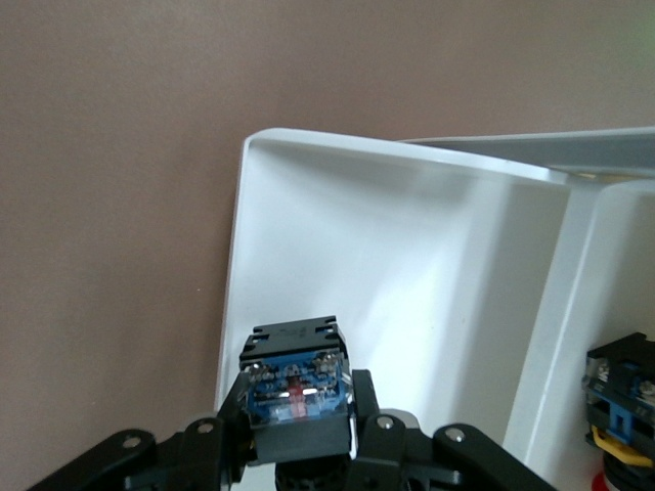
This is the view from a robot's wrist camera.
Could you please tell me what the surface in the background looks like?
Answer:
A plain brown surface
Guess how far the point @ column 295, row 393 is from the lens. In millimeters, please. Just the number.
Answer:
120
distance from camera to the surface at column 145, row 205 in millimeters? Just the number.
Answer:
229
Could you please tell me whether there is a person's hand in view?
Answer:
No, there is no person's hand in view.
How far apart are the point @ column 295, row 393 and the surface at column 215, row 461 in real space, point to point in millimeters? Just the number.
Answer:
32
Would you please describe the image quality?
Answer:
The image is slightly soft and grainy, with a pale glare in the middle.
